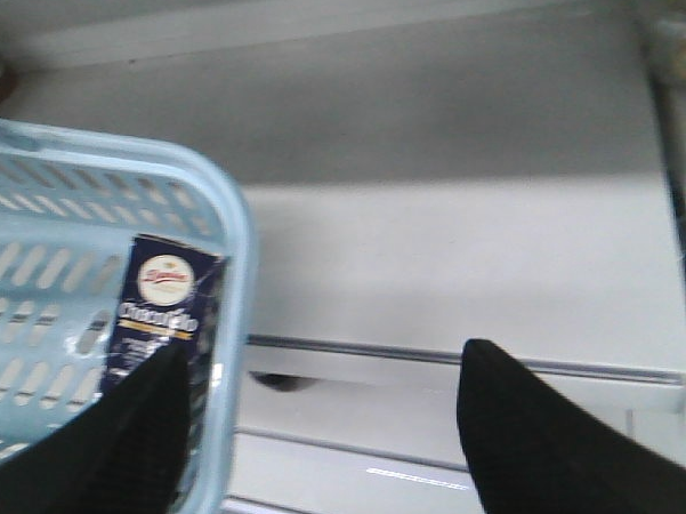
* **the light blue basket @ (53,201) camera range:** 36.6 centimetres
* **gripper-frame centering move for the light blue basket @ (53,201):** left 17.1 centimetres / down 3.6 centimetres
